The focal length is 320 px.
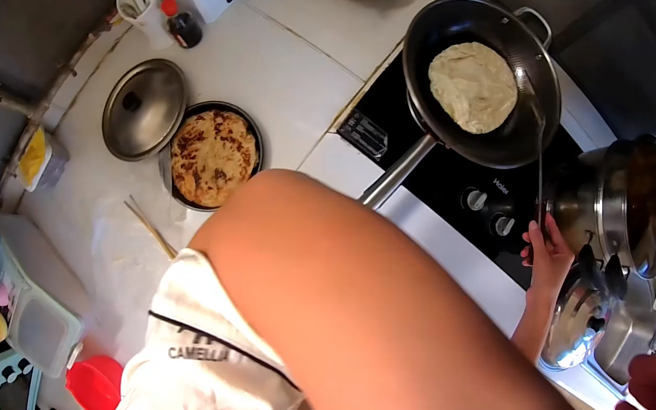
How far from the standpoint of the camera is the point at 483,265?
1.907ft

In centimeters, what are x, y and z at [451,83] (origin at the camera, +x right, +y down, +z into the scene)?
(24.2, -23.2, 55.5)

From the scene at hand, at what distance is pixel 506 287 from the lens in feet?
1.877

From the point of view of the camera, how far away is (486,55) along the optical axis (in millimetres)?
552

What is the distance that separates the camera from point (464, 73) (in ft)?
1.821

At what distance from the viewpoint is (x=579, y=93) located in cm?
56.9

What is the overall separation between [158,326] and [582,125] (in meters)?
0.966

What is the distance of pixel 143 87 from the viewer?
21.66 inches

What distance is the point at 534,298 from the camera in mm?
344

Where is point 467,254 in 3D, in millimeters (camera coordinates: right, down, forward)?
(266, 97, 565)

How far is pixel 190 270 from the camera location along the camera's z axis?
129 millimetres

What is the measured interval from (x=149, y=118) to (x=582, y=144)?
1.046 m

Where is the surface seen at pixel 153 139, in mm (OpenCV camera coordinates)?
(-345, -124, 552)

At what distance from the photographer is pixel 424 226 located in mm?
556
